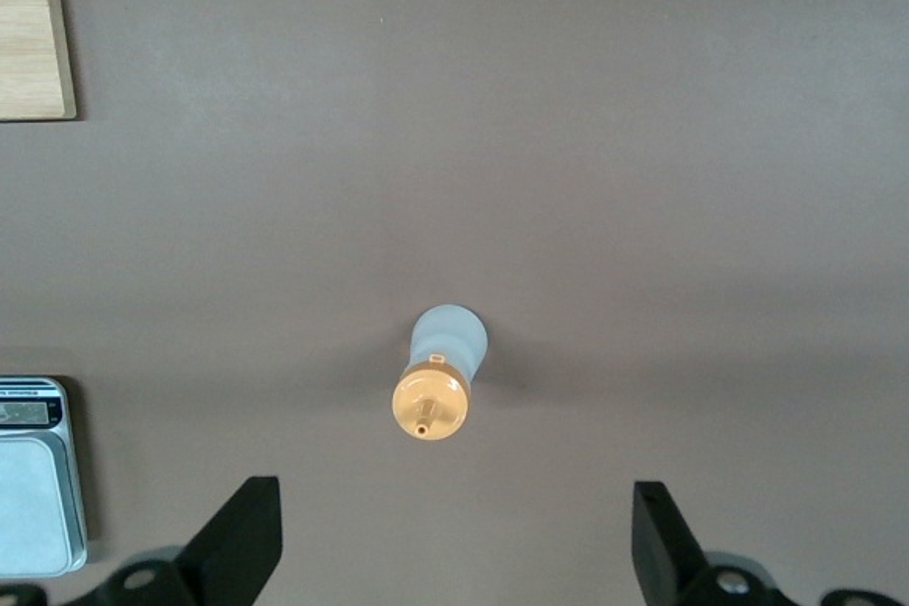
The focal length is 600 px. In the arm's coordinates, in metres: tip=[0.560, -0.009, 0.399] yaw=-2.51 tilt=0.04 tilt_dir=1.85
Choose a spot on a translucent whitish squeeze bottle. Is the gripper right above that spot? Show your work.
Translucent whitish squeeze bottle: pixel (451, 334)
Where the gripper would land: (491, 271)
Offset right in the picture ≈ -0.032 m
Offset up in the picture ≈ -0.041 m
Picture right, in the arm's axes = (cos(yaw), sin(yaw)) = (cos(-2.51), sin(-2.51)) = (-0.807, -0.590)
Picture up, in the arm's axes = (-sin(yaw), cos(yaw)) = (0.590, -0.807)
Move = offset right × picture right + offset up × picture up = -0.032 × (-0.807, -0.590) + (-0.041) × (0.590, -0.807) = (0.002, 0.052) m
Target = tip + move = (0.560, -0.009) + (0.002, 0.052) = (0.562, 0.043) m
Length of the move = √(0.002² + 0.052²) = 0.052 m
Lined up (within 0.02 m)? 0.052 ≥ 0.02, so no
